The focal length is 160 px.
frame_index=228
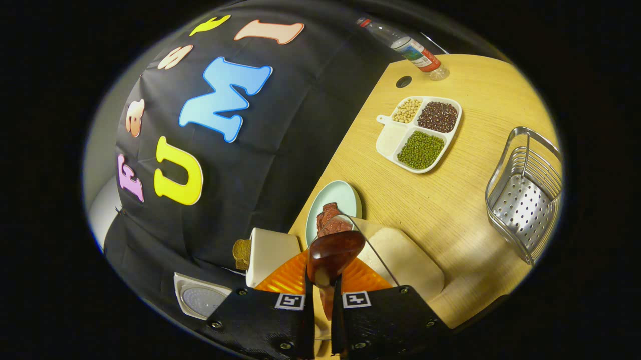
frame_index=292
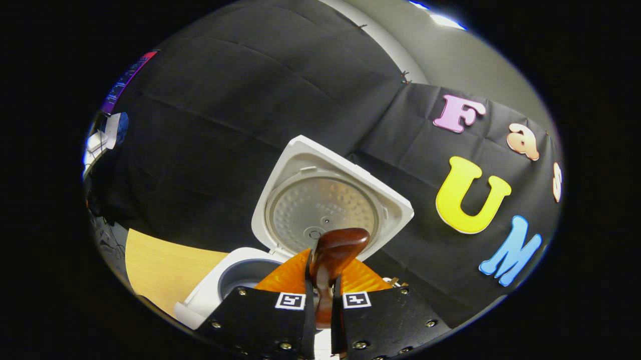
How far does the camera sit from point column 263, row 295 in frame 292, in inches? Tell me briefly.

2.4in.

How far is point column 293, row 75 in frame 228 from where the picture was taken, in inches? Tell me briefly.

Around 16.8in.

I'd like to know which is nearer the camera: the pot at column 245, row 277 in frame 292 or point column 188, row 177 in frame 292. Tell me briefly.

The pot at column 245, row 277 in frame 292 is in front.

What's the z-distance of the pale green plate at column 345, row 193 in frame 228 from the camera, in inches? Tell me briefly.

14.9in.

